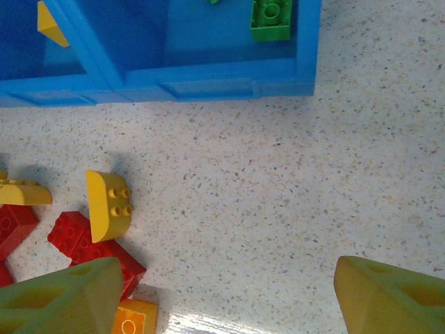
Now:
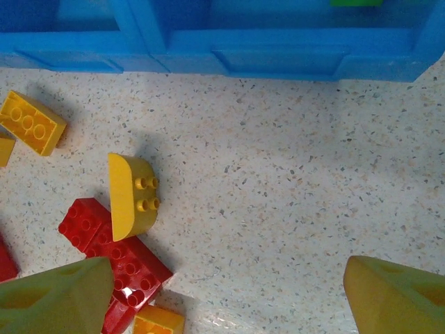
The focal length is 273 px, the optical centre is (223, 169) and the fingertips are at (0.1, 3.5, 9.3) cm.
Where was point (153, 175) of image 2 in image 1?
[126, 187]
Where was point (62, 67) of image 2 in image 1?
[47, 104]
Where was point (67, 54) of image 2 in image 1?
[49, 94]
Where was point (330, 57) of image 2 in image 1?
[244, 82]
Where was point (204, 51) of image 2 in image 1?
[152, 84]
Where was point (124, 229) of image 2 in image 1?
[101, 232]
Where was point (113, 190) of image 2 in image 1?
[91, 200]
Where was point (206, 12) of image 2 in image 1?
[160, 53]
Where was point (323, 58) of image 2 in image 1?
[240, 83]
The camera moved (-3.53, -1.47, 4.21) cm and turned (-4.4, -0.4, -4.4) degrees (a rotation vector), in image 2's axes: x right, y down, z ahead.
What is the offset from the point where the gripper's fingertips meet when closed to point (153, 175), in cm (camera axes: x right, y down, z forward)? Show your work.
Same point in image 1: (126, 187)
Lens distortion: small
Corrected for the turn = (126, 187) rotated by (4.4, 0.4, 4.4) degrees = (128, 159)
Shift in x = 128 - 153 = -25 px
Pixels from centre = 128 - 223 = -95 px
Depth = (focal length · move right - pixels from centre · move ahead) / shift = (273 · (-3.53) - (-95) · 4.21) / (-25) = (-963.69 - (-399.95)) / (-25) = -563.74 / (-25) = 22.5 cm
Right of the camera = (x - centre x) · depth / focal length = (153 - 223) · 22.5 / 273 = -5.8 cm
Down from the camera = (y - centre y) · depth / focal length = (175 - 169) · 22.5 / 273 = 0.5 cm
From the fingertips = (right, down, depth) - fingertips = (-5.8, 0.5, 22.5) - (0.1, 3.5, 9.3) = (-5.9, -3.0, 13.2) cm
Between the fingers? no
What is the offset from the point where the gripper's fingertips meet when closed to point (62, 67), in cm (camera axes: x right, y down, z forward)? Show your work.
Same point in image 1: (47, 104)
Lens distortion: small, but the parallax is too slight for a reliable depth
Depth by eye ≈ 21.9 cm
Right of the camera ≈ -13.1 cm
Down from the camera ≈ -8.3 cm
From the fingertips = (right, down, depth) - fingertips = (-13.1, -8.3, 21.9) - (0.1, 3.5, 9.3) = (-13.2, -11.8, 12.6) cm
Between the fingers? no
